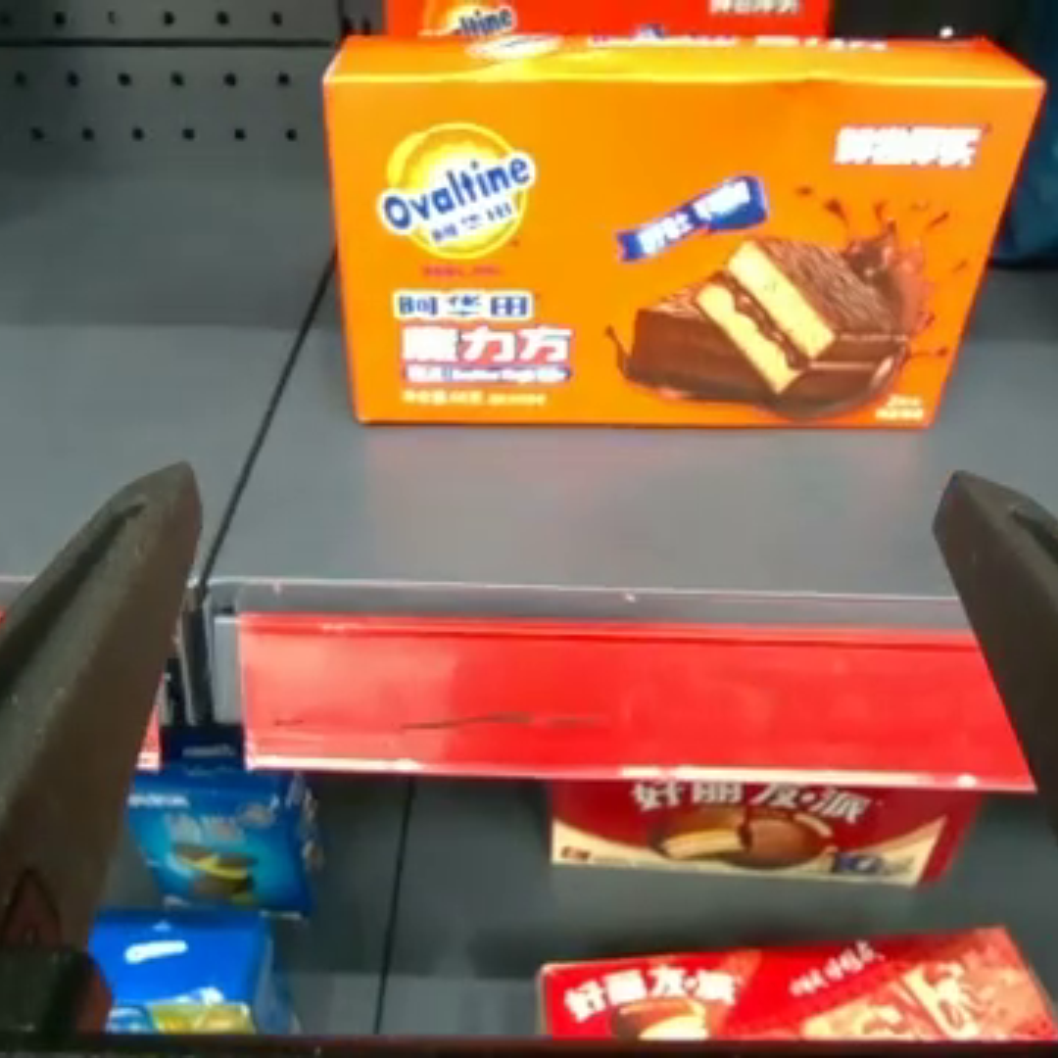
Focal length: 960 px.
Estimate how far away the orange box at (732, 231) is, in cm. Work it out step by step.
Physical size ≈ 16.9 cm
Edge pixels: (340, 228), (993, 234)
Size in pixels = √((993 - 340)² + (234 - 228)²) = 653 px
Distance = focal length · physical size / size in pixels = 960 · 16.9 / 653 = 24.8 cm
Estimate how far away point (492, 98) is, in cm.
22.8
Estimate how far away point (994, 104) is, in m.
0.228
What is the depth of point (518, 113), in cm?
23.0
